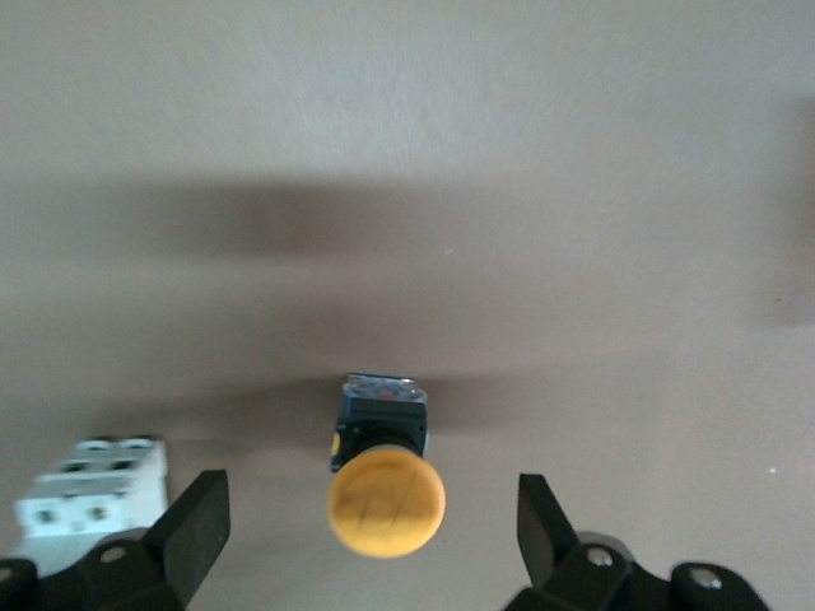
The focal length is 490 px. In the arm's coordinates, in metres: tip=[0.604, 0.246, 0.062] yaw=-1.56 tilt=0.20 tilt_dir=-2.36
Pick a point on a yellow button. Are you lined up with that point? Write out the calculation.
Yellow button: pixel (386, 495)
Where the gripper would land: (378, 486)
Gap right in the picture ≈ 0.001 m
Gap up in the picture ≈ 0.003 m
Picture right, in the arm's axes = (cos(yaw), sin(yaw)) = (cos(-1.56), sin(-1.56)) = (0.011, -1.000)
Picture up, in the arm's axes = (-sin(yaw), cos(yaw)) = (1.000, 0.011)
Move = gap right · picture right + gap up · picture up = 0.001 · (0.011, -1.000) + 0.003 · (1.000, 0.011) = (0.003, -0.001) m
Target = tip + move = (0.604, 0.246) + (0.003, -0.001) = (0.607, 0.245) m
Length of the move = √(0.003² + (-0.001)²) = 0.003 m
Lined up (within 0.02 m)? 0.003 < 0.02, so yes
